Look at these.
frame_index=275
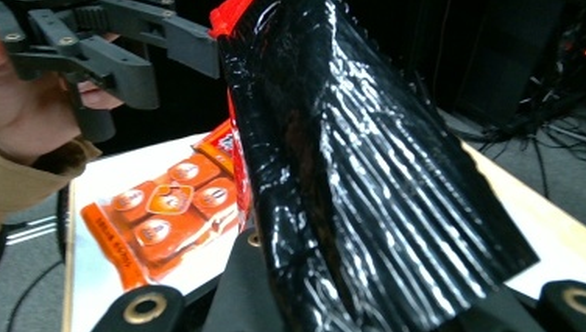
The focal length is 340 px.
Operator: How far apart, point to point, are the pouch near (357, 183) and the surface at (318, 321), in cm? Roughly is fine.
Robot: About 2 centimetres apart.
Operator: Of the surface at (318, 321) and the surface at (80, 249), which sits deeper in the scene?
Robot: The surface at (80, 249) is farther.
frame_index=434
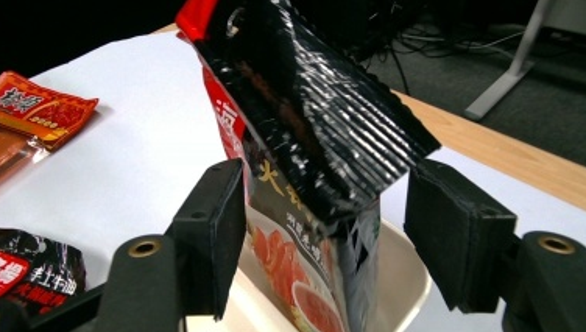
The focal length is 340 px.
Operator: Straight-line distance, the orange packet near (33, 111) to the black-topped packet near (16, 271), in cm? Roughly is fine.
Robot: Close to 25 centimetres.
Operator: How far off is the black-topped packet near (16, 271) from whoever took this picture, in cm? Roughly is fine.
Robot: Somewhere near 28 centimetres.
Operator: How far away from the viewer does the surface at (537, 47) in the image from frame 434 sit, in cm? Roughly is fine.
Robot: Roughly 167 centimetres.
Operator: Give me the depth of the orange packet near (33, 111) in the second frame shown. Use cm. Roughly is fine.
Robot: Maybe 44 centimetres.
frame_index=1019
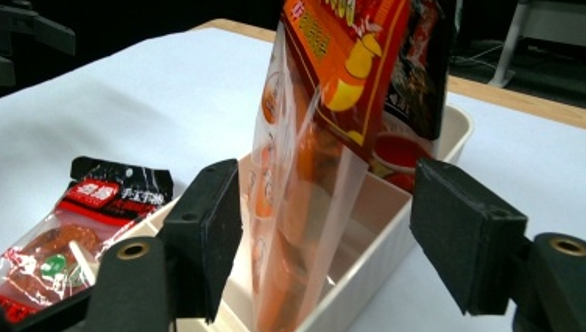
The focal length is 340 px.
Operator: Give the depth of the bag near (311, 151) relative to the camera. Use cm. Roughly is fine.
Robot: About 12 centimetres from the camera.
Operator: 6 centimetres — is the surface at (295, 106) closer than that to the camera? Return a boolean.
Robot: false
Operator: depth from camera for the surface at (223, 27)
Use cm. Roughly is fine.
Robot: Maybe 69 centimetres.
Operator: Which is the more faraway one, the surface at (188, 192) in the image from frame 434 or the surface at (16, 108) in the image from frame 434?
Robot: The surface at (16, 108) in the image from frame 434, by depth.
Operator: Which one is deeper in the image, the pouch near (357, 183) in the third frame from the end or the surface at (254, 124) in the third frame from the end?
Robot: Farther: the surface at (254, 124) in the third frame from the end
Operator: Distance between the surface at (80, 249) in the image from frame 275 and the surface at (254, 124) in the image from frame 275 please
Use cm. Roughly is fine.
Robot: Somewhere around 41 centimetres.
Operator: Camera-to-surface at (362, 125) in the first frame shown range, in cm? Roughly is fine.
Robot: 6 centimetres from the camera.
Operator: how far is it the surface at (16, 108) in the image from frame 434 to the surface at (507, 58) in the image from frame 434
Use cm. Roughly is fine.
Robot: Best guess: 188 centimetres.
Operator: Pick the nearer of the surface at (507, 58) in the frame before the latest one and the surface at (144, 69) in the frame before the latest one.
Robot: The surface at (144, 69) in the frame before the latest one is nearer the lens.
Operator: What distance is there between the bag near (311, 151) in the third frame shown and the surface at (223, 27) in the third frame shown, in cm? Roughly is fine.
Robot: They're about 65 centimetres apart.
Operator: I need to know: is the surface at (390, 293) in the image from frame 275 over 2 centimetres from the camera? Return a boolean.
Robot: true
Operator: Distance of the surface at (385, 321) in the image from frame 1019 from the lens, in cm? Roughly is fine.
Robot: Depth: 22 centimetres.
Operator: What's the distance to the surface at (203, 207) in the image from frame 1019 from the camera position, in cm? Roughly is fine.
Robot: That's 7 centimetres.
